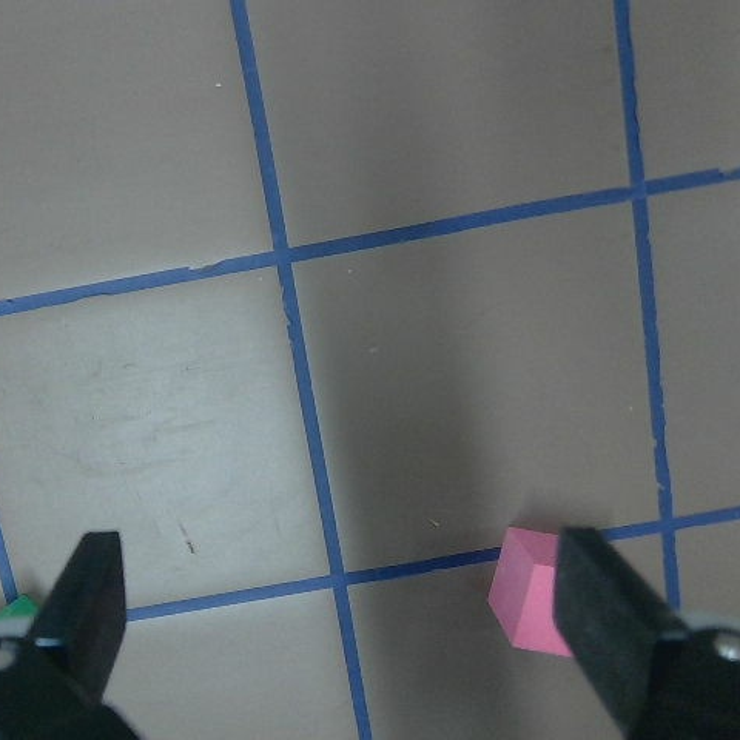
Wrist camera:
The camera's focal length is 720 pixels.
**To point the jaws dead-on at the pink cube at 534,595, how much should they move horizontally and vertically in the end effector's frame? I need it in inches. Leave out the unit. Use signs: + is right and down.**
5.4, 6.4

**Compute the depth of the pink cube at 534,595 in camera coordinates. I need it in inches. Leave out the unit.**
17.9

